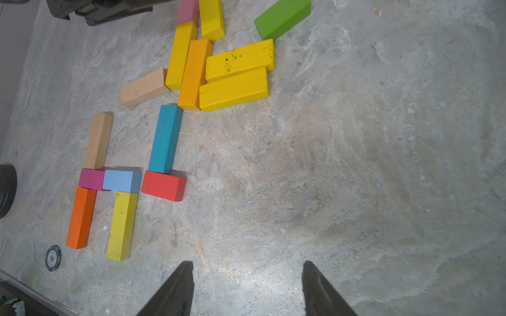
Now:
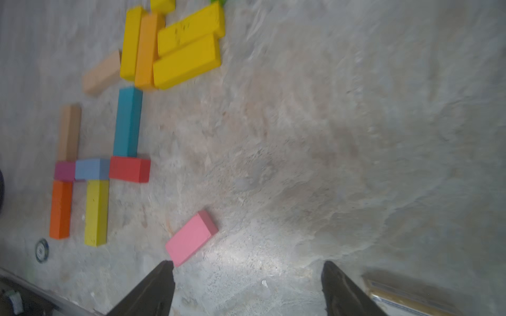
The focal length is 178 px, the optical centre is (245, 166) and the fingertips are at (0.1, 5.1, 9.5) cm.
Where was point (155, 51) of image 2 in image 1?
[203, 74]
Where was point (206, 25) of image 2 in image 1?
[258, 58]
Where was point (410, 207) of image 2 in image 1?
[463, 258]
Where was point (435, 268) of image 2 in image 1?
out of view
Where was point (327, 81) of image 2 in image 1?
[379, 126]
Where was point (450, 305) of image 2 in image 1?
out of view
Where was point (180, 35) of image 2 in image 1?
[231, 63]
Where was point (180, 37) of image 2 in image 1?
[230, 65]
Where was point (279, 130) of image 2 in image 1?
[327, 166]
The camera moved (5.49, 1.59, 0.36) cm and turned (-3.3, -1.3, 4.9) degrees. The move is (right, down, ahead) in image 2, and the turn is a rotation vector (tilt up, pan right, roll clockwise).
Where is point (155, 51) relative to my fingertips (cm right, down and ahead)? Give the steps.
In image 1: (203, 74)
Lens distortion: small
Without the rotation = (203, 74) rotated by (3.3, 1.3, -4.9) degrees = (198, 65)
Shift in x = 198 − 155 = 43 px
Pixels from centre = 198 − 245 = -47 px
Depth = (focal length × move right − pixels from centre × move ahead) / shift = (178 × 5.49 − (-47) × 0.36) / 43 = (977.22 − (-16.92)) / 43 = 994.14 / 43 = 23.1 cm
Right of the camera ≈ -11.6 cm
Down from the camera ≈ -14.1 cm
Offset = (right, down, depth) − fingertips = (-11.6, -14.1, 23.1) − (0.1, 5.1, 9.5) = (-11.7, -19.2, 13.6) cm
If I closed now, would that point be between the fingertips? no
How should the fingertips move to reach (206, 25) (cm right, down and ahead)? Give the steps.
In image 1: (258, 58)
Lens distortion: small
Without the rotation = (258, 58) rotated by (3.3, 1.3, -4.9) degrees = (253, 42)
Shift in x = 253 − 206 = 47 px
Pixels from centre = 253 − 245 = 8 px
Depth = (focal length × move right − pixels from centre × move ahead) / shift = (178 × 5.49 − 8 × 0.36) / 47 = (977.22 − 2.88) / 47 = 974.34 / 47 = 20.7 cm
Right of the camera ≈ -4.6 cm
Down from the camera ≈ -15.4 cm
Offset = (right, down, depth) − fingertips = (-4.6, -15.4, 20.7) − (0.1, 5.1, 9.5) = (-4.7, -20.5, 11.2) cm
If I closed now, would that point be between the fingertips? no
